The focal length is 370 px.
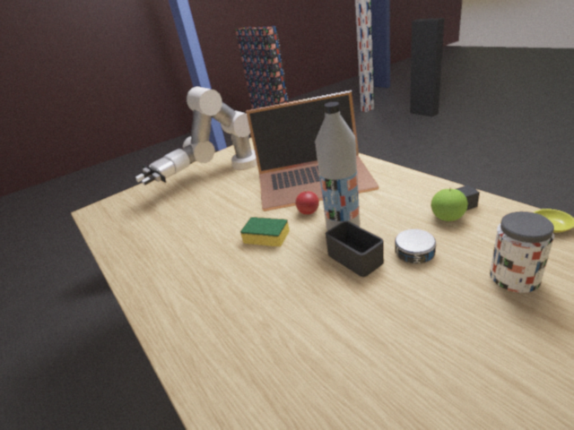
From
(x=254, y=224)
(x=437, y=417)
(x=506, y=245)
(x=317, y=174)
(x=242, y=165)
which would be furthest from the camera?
(x=242, y=165)

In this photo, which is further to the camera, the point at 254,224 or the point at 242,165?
the point at 242,165

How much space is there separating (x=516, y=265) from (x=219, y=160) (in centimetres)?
106.7

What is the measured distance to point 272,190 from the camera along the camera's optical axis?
1.132 metres

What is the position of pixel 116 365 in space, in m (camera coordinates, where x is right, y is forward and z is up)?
(-0.671, 1.449, -0.594)

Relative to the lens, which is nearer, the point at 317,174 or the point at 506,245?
the point at 506,245

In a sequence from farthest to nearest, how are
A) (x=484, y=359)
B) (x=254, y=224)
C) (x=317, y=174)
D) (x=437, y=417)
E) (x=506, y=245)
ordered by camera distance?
(x=317, y=174) → (x=254, y=224) → (x=506, y=245) → (x=484, y=359) → (x=437, y=417)

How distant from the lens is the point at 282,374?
0.614 metres

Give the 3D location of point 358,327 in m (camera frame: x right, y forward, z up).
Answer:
(0.129, 0.669, -0.204)

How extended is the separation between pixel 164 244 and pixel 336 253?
0.479 meters

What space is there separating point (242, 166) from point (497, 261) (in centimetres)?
87.1

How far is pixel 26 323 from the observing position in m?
1.738

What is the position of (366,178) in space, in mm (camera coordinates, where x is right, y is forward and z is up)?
(236, 1099, 108)

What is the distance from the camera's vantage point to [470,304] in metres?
0.673

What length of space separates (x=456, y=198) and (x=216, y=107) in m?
0.748

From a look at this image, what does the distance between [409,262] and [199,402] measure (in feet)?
1.593

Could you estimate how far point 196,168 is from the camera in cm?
139.5

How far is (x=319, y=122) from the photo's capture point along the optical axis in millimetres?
1199

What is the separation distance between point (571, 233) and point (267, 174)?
0.824m

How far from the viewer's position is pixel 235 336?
697 mm

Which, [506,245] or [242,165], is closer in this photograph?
[506,245]

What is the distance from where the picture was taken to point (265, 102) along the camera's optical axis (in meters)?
2.786

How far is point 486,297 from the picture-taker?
0.679 metres
